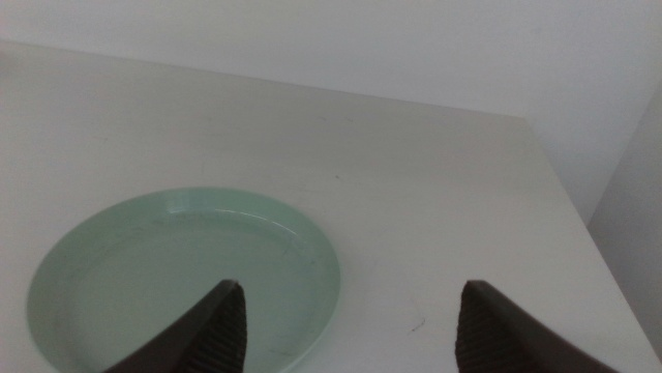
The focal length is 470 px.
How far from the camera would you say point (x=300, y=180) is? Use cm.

Approximately 44.1 cm

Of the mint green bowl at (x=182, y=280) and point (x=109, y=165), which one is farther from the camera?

Point (x=109, y=165)

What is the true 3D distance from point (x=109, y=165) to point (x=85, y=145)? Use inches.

Approximately 1.5 in

